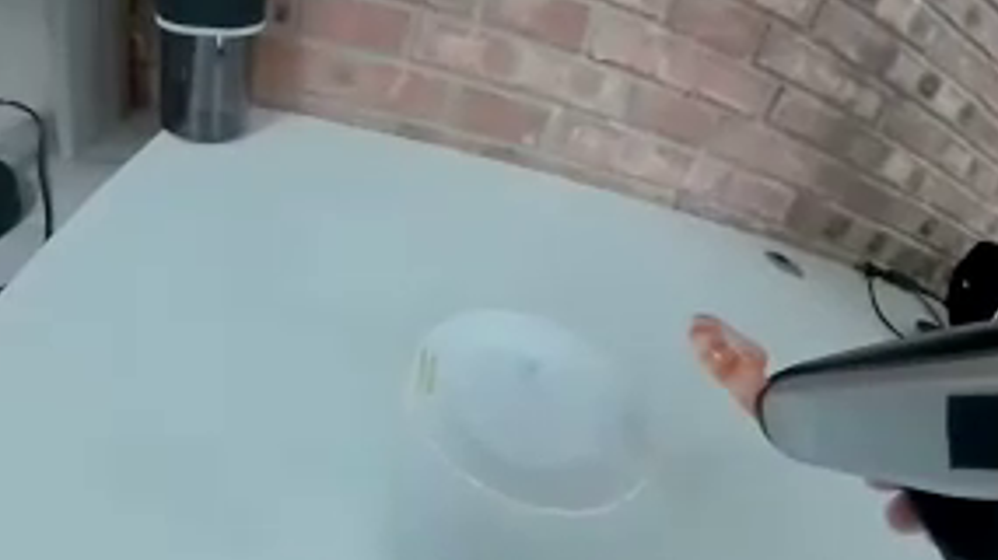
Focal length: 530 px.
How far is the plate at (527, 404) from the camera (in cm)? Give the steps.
Physical size ≈ 14.4 cm
Edge pixels: (419, 354), (644, 466)
Apparent size = sqrt((644 - 419)^2 + (466 - 354)^2) = 251 px
Depth = focal length * physical size / apparent size = 530 * 14.4 / 251 = 30.4 cm
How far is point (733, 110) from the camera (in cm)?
56.8
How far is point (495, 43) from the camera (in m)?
0.501
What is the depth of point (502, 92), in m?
0.536
